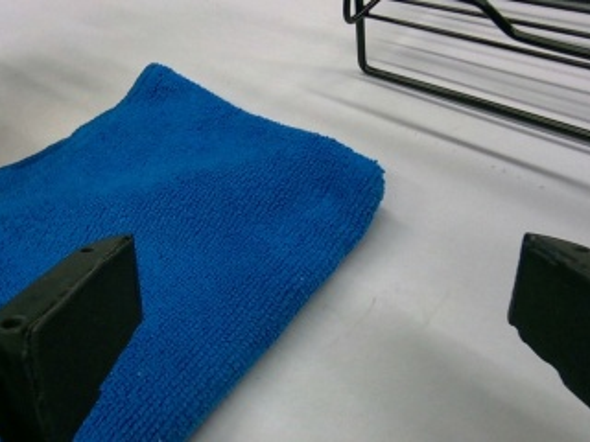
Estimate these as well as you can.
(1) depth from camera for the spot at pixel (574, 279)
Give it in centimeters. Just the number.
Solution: 7.3
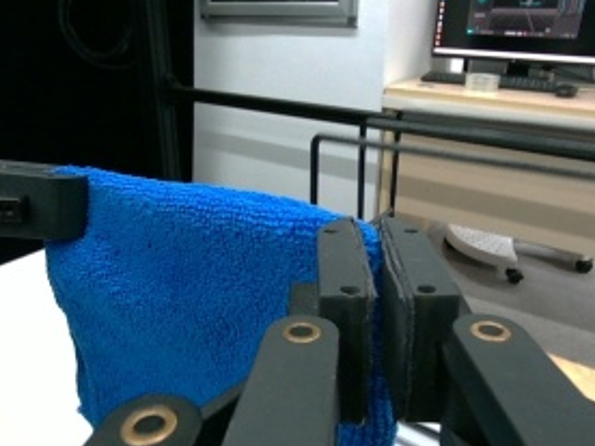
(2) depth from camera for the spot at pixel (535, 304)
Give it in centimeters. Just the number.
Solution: 163.8
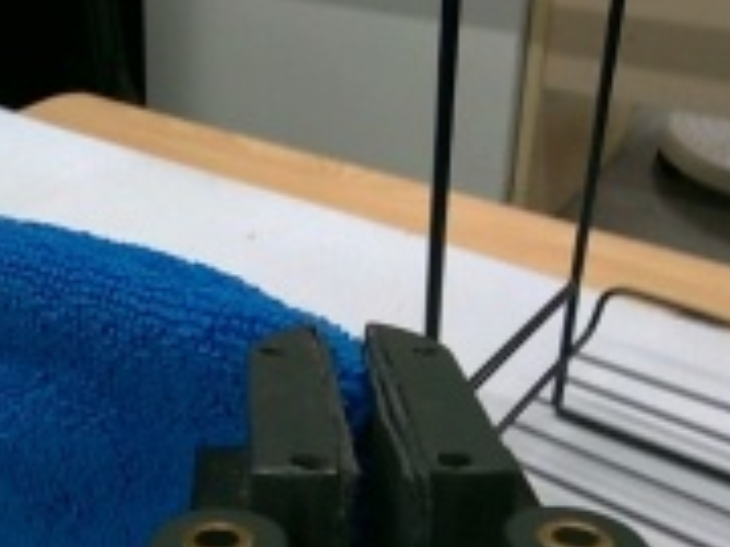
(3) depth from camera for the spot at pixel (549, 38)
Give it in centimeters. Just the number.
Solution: 152.3
